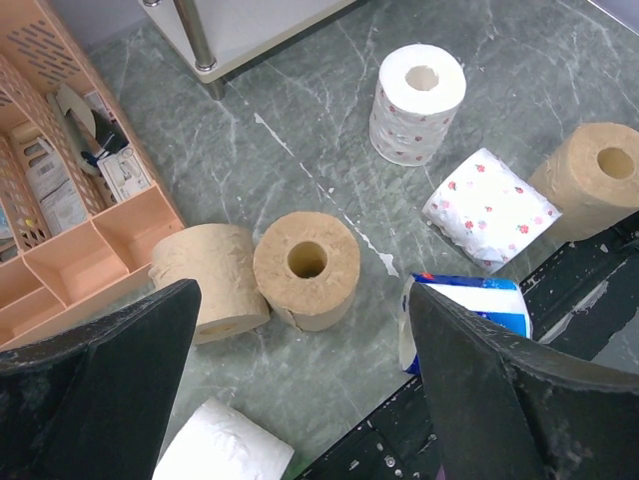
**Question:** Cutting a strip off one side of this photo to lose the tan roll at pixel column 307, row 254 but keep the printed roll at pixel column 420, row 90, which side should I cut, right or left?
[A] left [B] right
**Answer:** [A] left

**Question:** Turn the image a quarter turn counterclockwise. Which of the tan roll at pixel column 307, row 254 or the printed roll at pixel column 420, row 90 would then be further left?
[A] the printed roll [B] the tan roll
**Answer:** [A] the printed roll

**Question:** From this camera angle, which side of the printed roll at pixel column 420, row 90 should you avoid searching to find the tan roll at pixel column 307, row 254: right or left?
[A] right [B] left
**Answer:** [A] right

